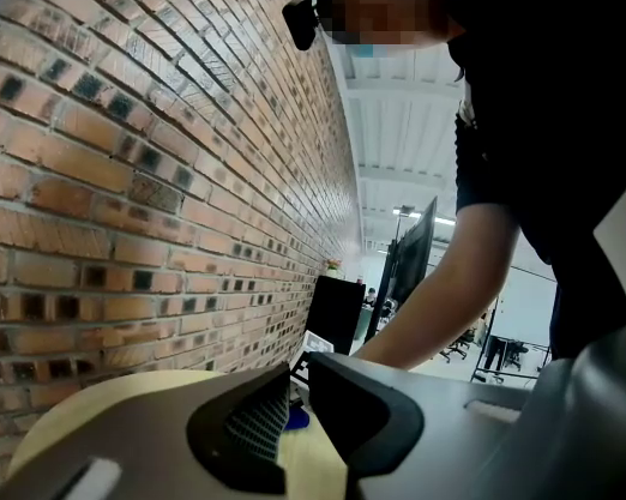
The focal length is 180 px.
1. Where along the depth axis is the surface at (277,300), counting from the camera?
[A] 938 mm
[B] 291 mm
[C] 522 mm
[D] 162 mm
A
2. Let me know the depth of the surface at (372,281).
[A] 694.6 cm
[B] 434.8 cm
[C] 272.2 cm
B
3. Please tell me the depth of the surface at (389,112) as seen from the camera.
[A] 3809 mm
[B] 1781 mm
B
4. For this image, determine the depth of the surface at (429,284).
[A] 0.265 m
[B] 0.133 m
A
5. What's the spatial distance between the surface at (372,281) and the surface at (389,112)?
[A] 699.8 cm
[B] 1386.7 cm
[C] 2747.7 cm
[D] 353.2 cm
D
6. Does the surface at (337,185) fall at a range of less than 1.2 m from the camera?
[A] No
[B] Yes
A
